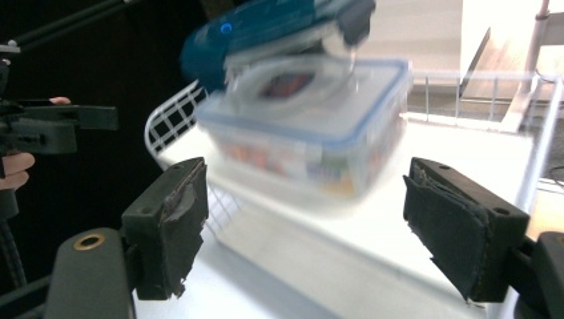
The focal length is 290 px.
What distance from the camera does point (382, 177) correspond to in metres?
0.25

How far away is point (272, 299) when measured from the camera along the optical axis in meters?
0.41

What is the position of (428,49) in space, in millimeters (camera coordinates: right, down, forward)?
(390, -289, 760)

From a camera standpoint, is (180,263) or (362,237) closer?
(180,263)

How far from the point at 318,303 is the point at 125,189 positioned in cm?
112.7

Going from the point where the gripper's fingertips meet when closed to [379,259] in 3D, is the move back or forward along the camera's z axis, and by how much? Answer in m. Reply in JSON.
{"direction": "forward", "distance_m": 0.081}

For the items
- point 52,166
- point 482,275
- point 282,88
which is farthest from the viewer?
point 52,166

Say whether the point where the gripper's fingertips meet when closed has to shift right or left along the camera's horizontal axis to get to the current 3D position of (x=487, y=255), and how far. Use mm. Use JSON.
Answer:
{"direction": "right", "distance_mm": 40}

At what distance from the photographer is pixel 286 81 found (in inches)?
11.00

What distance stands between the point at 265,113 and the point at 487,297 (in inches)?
7.99

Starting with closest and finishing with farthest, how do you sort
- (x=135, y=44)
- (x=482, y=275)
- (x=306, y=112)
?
(x=482, y=275) < (x=306, y=112) < (x=135, y=44)

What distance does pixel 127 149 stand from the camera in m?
1.21

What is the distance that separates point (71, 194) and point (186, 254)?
50.00 inches

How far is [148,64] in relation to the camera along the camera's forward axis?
121.6cm

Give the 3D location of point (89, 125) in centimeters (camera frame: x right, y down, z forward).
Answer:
(-20.3, -3.6, 30.4)

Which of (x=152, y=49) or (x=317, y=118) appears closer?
(x=317, y=118)

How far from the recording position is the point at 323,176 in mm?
230

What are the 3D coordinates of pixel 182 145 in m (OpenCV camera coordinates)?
(-0.134, -0.018, 0.392)

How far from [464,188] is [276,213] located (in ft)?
0.63

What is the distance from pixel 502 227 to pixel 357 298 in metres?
0.33

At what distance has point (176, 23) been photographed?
1281 mm

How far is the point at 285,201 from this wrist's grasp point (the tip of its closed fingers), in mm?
148

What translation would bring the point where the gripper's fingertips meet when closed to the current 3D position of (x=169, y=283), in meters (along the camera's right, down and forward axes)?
(-0.036, 0.024, -0.042)

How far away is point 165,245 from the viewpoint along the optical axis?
69 mm

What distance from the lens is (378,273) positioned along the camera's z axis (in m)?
0.37

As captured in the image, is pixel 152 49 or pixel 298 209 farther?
pixel 152 49

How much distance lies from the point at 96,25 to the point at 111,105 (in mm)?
288
